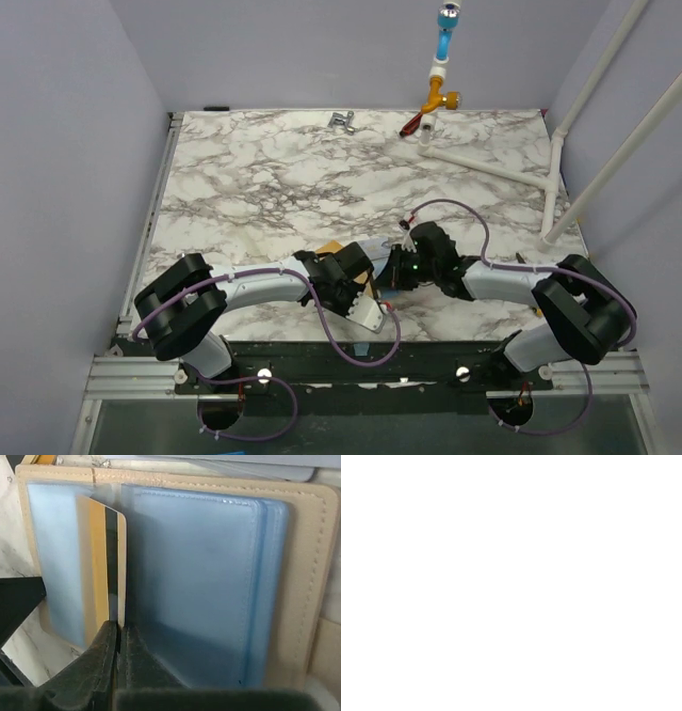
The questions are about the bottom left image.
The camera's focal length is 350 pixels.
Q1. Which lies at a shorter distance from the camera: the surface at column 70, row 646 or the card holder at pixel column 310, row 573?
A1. the card holder at pixel column 310, row 573

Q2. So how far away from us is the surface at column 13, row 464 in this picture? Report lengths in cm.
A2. 18.7 centimetres

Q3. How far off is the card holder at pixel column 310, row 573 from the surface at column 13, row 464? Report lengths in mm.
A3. 166 millimetres

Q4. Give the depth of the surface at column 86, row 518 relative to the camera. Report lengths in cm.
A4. 15.6 centimetres

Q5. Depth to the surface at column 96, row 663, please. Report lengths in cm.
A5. 9.3 centimetres

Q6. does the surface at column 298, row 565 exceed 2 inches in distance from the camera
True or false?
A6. true

